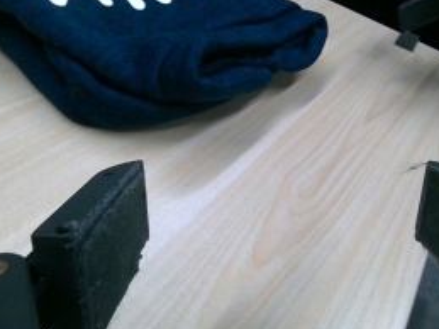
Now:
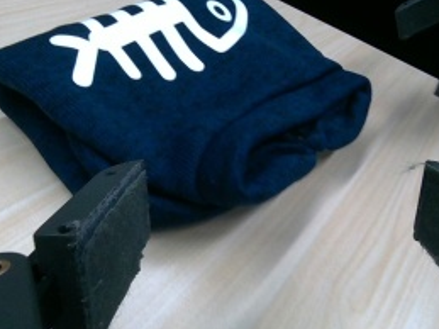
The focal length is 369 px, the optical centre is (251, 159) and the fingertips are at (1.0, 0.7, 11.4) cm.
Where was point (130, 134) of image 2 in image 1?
[101, 43]
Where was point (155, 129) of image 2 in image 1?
[123, 41]
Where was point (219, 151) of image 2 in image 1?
[178, 52]
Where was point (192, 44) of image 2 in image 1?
out of view
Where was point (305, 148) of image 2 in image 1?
[262, 66]
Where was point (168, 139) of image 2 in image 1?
[135, 48]
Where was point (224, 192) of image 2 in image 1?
[181, 82]
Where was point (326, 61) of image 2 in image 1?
[285, 2]
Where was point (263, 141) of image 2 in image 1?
[221, 51]
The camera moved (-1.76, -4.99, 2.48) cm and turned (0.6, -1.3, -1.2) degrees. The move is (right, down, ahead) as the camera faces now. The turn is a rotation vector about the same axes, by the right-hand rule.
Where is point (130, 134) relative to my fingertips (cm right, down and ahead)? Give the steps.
Same point in image 1: (101, 43)
Lens distortion: small
Corrected for the turn = (101, 43) rotated by (-0.6, 1.3, 1.2) degrees = (114, 45)
Parallax in y = 45 − 134 = -89 px
Pixels from centre = 45 − 159 = -114 px
Depth = (focal length × move down − pixels from centre × move ahead) ÷ parallax = (369 × (-4.99) − (-114) × 2.48) ÷ (-89) = (-1841.31 − (-282.72)) ÷ (-89) = -1558.59 ÷ (-89) = 17.5 cm
Right of the camera = (x − centre x) × depth ÷ focal length = (130 − 251) × 17.5 ÷ 369 = -5.7 cm
Down from the camera = (y − centre y) × depth ÷ focal length = (134 − 159) × 17.5 ÷ 369 = -1.2 cm
Offset = (right, down, depth) − fingertips = (-5.7, -1.2, 17.5) − (1.0, 0.7, 11.4) = (-6.7, -1.9, 6.1) cm
Between the fingers? no
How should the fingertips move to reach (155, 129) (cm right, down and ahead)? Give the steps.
Same point in image 1: (123, 41)
Lens distortion: small
Corrected for the turn = (123, 41) rotated by (-0.6, 1.3, 1.2) degrees = (135, 44)
Parallax in y = 44 − 129 = -85 px
Pixels from centre = 44 − 159 = -115 px
Depth = (focal length × move down − pixels from centre × move ahead) ÷ parallax = (369 × (-4.99) − (-115) × 2.48) ÷ (-85) = (-1841.31 − (-285.2)) ÷ (-85) = -1556.11 ÷ (-85) = 18.3 cm
Right of the camera = (x − centre x) × depth ÷ focal length = (155 − 251) × 18.3 ÷ 369 = -4.8 cm
Down from the camera = (y − centre y) × depth ÷ focal length = (129 − 159) × 18.3 ÷ 369 = -1.5 cm
Offset = (right, down, depth) − fingertips = (-4.8, -1.5, 18.3) − (1.0, 0.7, 11.4) = (-5.8, -2.2, 6.9) cm
Between the fingers? no
